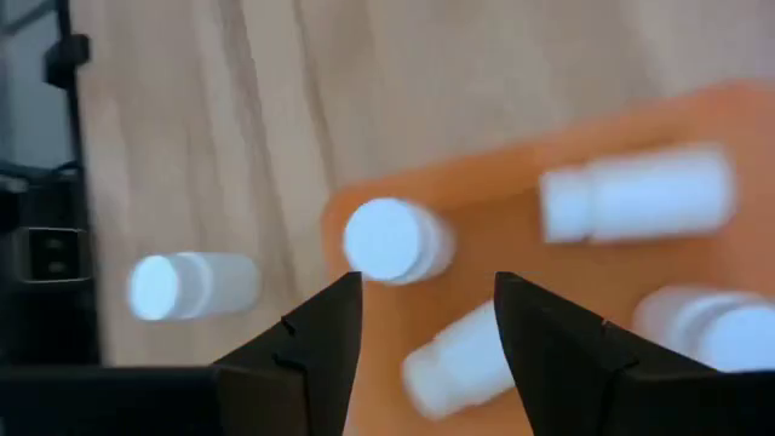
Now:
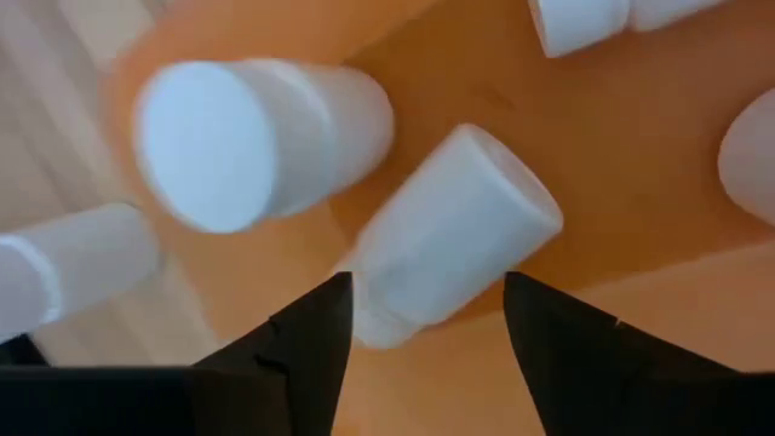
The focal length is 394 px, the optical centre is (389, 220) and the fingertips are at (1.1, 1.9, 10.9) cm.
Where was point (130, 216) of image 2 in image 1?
[250, 266]
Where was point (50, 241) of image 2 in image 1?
[214, 264]
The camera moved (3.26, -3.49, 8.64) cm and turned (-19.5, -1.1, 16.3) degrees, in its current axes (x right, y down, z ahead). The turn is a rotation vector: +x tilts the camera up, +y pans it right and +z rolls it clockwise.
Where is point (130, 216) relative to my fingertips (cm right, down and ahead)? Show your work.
Match in image 1: (250, 266)
Lens distortion: small
Without the rotation = (250, 266) rotated by (19.5, 1.1, -16.3) degrees = (257, 169)
Disparity in x = 257 - 130 = 127 px
Pixels from centre = 257 - 389 = -132 px
Depth = (focal length * move right - pixels from centre * move ahead) / disparity = (394 * 3.26 - (-132) * 8.64) / 127 = (1284.44 - (-1140.48)) / 127 = 2424.92 / 127 = 19.1 cm
Right of the camera = (x - centre x) * depth / focal length = (130 - 389) * 19.1 / 394 = -12.6 cm
Down from the camera = (y - centre y) * depth / focal length = (216 - 220) * 19.1 / 394 = -0.2 cm
From the fingertips = (right, down, depth) - fingertips = (-12.6, -0.2, 19.1) - (1.1, 1.9, 10.9) = (-13.7, -2.1, 8.2) cm
Between the fingers? no
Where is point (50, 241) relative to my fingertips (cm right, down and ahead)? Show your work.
Match in image 1: (214, 264)
Lens distortion: small
Without the rotation = (214, 264) rotated by (19.5, 1.1, -16.3) degrees = (223, 177)
Disparity in x = 223 - 50 = 173 px
Pixels from centre = 223 - 389 = -166 px
Depth = (focal length * move right - pixels from centre * move ahead) / disparity = (394 * 3.26 - (-166) * 8.64) / 173 = (1284.44 - (-1434.24)) / 173 = 2718.68 / 173 = 15.7 cm
Right of the camera ~ -13.7 cm
Down from the camera ~ 0.9 cm
From the fingertips = (right, down, depth) - fingertips = (-13.7, 0.9, 15.7) - (1.1, 1.9, 10.9) = (-14.8, -1.0, 4.8) cm
Between the fingers? no
